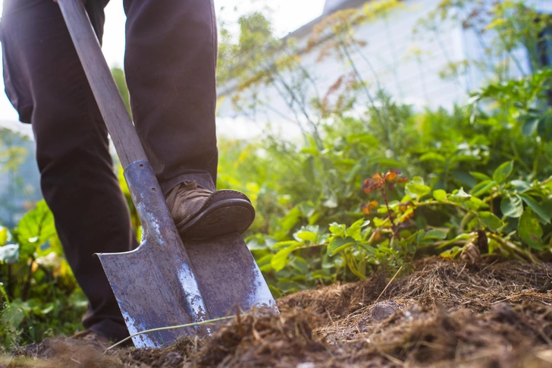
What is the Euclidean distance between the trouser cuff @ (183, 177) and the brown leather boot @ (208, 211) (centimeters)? My estimate is 9.2 centimetres.
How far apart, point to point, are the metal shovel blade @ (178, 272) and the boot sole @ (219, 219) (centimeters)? Around 9.7 centimetres, point to point.
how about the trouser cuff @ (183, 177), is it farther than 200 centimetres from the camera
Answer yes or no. No.
